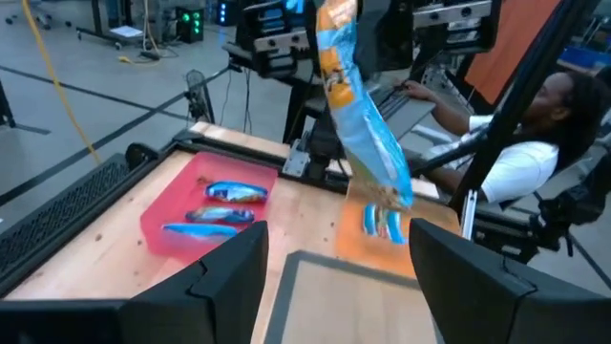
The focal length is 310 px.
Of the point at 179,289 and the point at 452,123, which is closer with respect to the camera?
the point at 179,289

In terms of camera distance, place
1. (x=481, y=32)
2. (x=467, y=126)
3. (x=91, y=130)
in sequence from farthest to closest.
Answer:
(x=91, y=130) > (x=467, y=126) > (x=481, y=32)

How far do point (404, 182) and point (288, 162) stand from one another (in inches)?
25.31

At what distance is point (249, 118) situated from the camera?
9.725 ft

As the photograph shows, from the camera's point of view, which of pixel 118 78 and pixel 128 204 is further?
pixel 118 78

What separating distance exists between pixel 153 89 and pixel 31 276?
313.7cm

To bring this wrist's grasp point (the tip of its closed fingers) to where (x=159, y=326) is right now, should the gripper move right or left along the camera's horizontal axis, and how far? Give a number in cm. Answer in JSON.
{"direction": "left", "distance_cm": 3.1}

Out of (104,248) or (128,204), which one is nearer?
(104,248)

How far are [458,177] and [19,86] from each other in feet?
11.520

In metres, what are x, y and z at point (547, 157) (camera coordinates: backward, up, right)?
(-1.116, 0.066, 0.874)

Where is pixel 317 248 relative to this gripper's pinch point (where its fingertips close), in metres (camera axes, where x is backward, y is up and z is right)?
(-0.500, -0.126, 0.009)

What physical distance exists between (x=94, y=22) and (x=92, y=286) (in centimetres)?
464.0

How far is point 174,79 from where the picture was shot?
11.465 ft

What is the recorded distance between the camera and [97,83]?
301.2cm

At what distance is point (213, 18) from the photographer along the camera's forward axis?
5351mm

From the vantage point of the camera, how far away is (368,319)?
50.3 cm

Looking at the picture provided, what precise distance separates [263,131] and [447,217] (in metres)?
2.272

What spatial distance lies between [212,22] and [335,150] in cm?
557.4

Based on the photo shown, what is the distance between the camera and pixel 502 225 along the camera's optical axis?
78.6 centimetres

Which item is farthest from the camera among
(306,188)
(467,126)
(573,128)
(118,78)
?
(118,78)

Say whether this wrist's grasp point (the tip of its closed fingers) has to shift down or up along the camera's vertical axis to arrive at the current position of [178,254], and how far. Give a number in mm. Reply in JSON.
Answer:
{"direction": "down", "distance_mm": 113}

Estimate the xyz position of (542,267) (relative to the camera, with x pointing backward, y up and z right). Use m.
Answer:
(-2.080, -0.624, 1.598)

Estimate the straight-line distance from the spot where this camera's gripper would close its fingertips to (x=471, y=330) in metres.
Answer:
0.050

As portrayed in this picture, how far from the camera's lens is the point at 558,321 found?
0.162 ft

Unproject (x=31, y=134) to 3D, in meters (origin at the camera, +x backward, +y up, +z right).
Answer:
(-2.160, 0.290, -1.947)

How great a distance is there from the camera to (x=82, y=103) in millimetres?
2658

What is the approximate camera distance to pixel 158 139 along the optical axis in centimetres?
242.4
